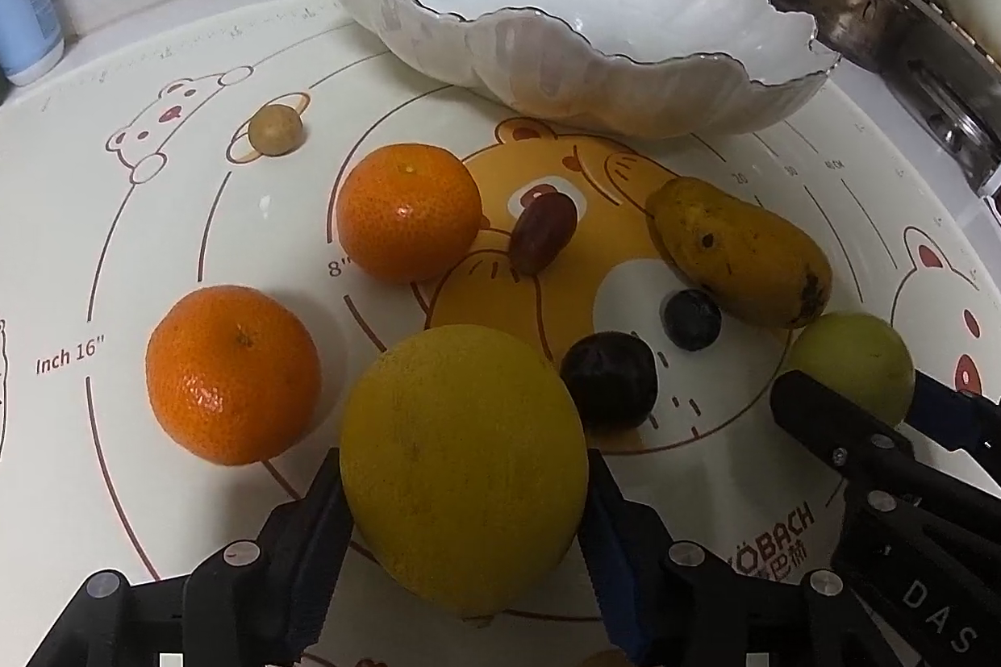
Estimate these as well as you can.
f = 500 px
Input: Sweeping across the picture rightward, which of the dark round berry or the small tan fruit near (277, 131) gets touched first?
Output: The small tan fruit
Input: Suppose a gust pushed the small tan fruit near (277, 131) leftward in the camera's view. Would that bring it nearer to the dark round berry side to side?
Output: No
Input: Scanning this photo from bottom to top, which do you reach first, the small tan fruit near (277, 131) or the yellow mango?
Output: The yellow mango
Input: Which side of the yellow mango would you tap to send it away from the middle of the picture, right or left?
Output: Left
